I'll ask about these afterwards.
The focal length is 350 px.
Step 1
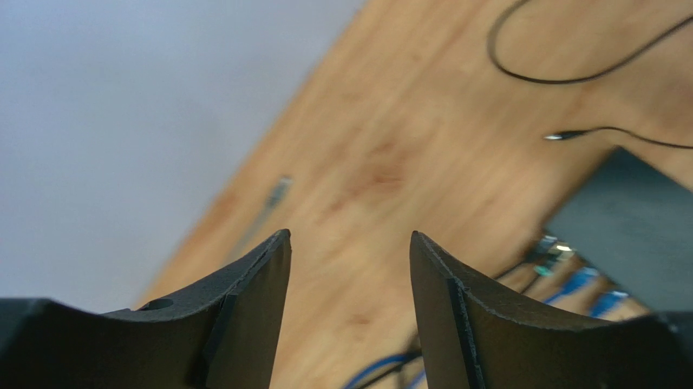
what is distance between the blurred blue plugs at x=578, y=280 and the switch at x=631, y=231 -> Approximately 6.2 centimetres
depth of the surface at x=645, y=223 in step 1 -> Approximately 30.0 centimetres
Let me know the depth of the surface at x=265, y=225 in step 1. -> Approximately 44.1 centimetres
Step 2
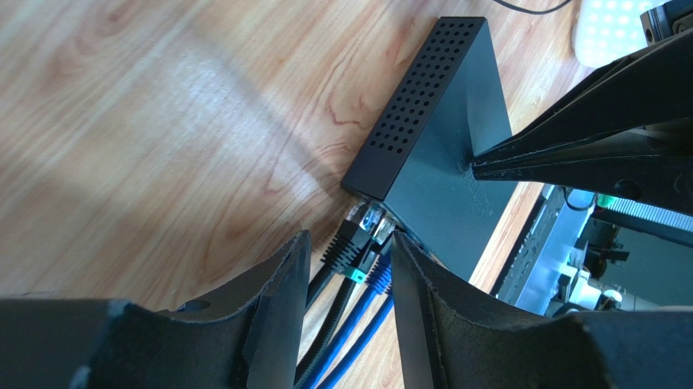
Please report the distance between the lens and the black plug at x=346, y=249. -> Approximately 15.1 centimetres
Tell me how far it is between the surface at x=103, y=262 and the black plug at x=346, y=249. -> Approximately 8.6 centimetres
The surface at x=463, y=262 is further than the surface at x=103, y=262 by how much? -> Approximately 13.9 centimetres
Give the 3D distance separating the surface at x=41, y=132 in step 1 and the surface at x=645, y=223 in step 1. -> Approximately 52.3 centimetres
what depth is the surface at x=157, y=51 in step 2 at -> Approximately 9.0 centimetres
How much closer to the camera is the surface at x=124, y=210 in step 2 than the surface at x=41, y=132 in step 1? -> 19.8 centimetres
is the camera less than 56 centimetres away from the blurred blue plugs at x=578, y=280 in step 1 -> Yes
